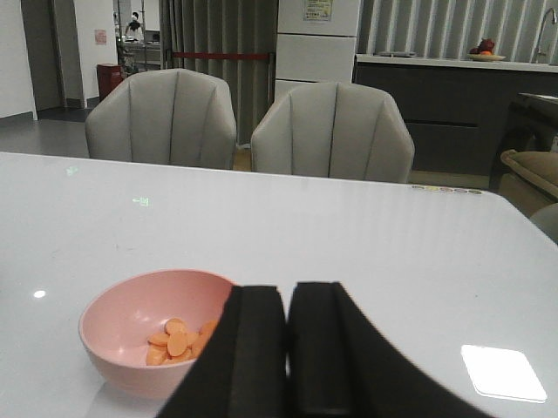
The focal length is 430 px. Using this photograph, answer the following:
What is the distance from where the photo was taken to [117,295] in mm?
397

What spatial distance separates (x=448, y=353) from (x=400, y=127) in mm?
913

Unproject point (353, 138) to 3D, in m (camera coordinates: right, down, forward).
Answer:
(0.236, -0.184, 1.316)

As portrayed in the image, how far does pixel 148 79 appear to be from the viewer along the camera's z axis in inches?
55.56

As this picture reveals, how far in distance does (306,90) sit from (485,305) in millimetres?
980

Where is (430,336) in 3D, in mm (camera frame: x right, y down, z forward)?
(154, 138, 433)

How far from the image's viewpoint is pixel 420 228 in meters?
0.690

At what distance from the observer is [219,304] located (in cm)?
41.3

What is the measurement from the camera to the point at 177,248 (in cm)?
58.8

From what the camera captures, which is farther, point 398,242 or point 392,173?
point 392,173

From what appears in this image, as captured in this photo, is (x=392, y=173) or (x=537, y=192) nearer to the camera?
(x=392, y=173)

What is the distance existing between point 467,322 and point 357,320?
1.381 feet

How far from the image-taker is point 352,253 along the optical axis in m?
0.595

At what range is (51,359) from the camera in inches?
14.91

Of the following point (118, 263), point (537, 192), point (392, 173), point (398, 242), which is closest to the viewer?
point (118, 263)

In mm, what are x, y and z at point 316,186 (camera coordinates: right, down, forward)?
(81, -24, 864)

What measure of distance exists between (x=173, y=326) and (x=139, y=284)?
2.05 inches

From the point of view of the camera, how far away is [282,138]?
4.283 feet

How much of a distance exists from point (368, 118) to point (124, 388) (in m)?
1.122

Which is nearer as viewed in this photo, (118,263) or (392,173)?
(118,263)

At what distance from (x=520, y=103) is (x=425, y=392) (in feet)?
7.338

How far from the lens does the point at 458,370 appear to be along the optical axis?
39.0 cm

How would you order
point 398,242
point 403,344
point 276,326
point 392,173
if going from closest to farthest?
point 276,326
point 403,344
point 398,242
point 392,173
